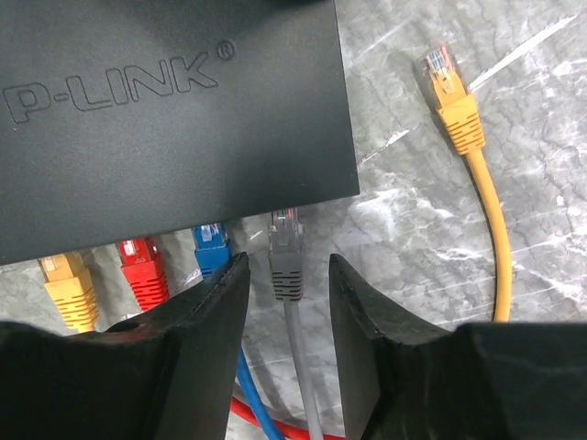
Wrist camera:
(1) In this picture, how far from the camera is the point at (188, 299)?
Solution: That's 96 millimeters.
(2) How far from the point at (188, 299) is the point at (344, 148)?
Solution: Just about 67 millimeters.
(3) I'd like the distance from the camera to the point at (515, 236).
Solution: Maybe 167 millimeters.
(4) Kindly provide the distance between the point at (515, 236) and the point at (219, 416).
Solution: About 148 millimeters, straight-line.
(5) please estimate depth for the point at (219, 416)
Solution: Somewhere near 99 millimeters.
(6) Which has the larger depth value, the point at (344, 148) or the point at (172, 371)?
Solution: The point at (344, 148) is the farther one.
(7) What's the depth of the point at (112, 294) in this frame?
Solution: Estimated at 157 millimeters.
(8) Measure the straight-line distance from the point at (172, 371) to the point at (112, 294).
Solution: Looks like 111 millimeters.
